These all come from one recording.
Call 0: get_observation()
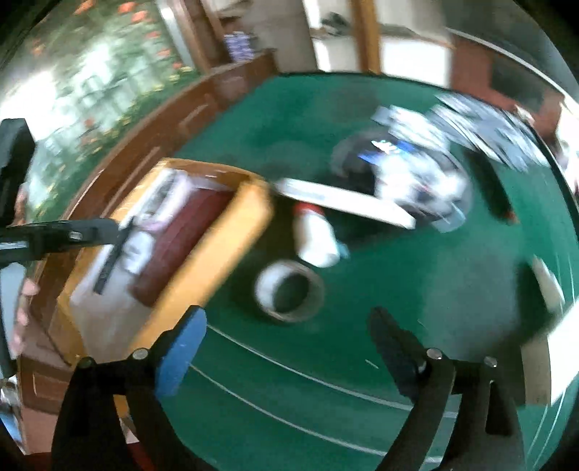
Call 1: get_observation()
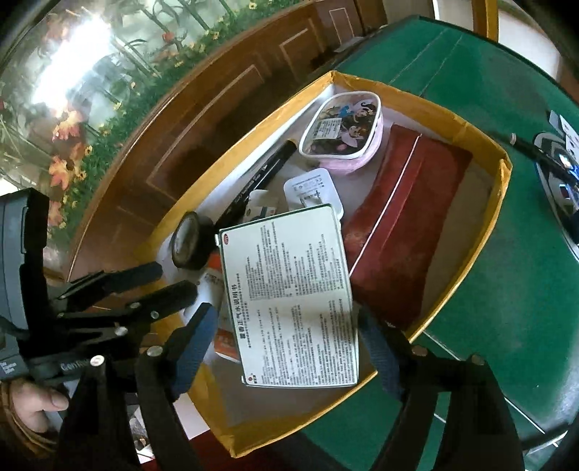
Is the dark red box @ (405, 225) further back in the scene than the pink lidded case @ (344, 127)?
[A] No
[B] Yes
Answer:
[A] No
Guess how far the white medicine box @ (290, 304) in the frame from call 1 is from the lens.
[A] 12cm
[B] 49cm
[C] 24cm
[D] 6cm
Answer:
[A] 12cm
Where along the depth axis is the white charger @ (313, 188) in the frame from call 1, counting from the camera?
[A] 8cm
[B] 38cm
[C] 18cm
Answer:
[C] 18cm
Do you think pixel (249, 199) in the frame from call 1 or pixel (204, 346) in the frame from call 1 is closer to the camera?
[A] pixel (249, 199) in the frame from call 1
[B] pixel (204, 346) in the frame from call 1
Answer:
[B] pixel (204, 346) in the frame from call 1
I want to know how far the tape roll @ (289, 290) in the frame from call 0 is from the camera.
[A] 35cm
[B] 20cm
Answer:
[B] 20cm
